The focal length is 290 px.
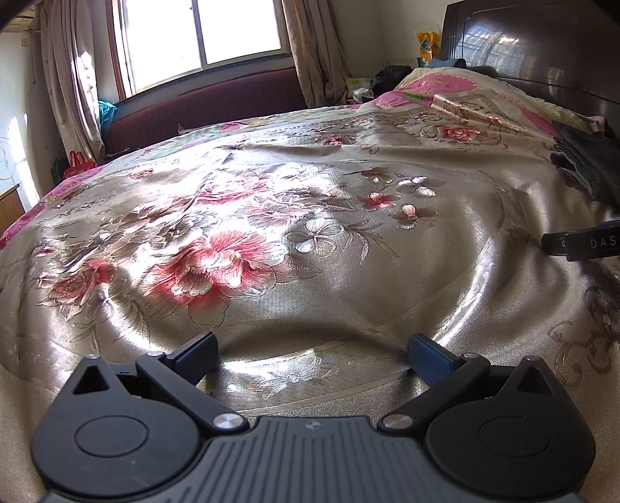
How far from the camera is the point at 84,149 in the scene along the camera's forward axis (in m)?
1.559

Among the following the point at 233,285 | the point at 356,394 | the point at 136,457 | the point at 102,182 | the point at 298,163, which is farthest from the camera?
the point at 102,182

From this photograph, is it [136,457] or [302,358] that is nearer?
[136,457]

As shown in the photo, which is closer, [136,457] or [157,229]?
[136,457]

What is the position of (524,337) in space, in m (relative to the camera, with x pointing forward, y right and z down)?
(0.117, 0.110, 0.036)

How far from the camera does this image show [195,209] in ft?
0.993

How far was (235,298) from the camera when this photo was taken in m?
0.169

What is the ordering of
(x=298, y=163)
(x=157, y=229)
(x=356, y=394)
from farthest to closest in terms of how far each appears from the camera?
(x=298, y=163) > (x=157, y=229) > (x=356, y=394)

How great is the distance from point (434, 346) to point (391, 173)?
0.255 m

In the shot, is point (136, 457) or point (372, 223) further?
point (372, 223)

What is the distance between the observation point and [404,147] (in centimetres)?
41.1

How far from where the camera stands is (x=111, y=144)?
1.696 m

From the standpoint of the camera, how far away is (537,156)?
357 mm

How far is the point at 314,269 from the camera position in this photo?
0.609 feet

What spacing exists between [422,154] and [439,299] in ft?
1.026

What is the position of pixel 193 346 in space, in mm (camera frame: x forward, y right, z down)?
(114, -50, 33)

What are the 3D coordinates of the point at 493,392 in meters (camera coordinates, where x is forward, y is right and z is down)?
(0.077, 0.062, 0.042)

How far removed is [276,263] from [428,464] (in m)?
0.164

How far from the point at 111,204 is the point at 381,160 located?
0.451 metres

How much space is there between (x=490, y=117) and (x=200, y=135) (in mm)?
925

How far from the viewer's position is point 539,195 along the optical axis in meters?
0.243

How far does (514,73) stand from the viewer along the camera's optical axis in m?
0.684

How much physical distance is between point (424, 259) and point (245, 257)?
125 millimetres
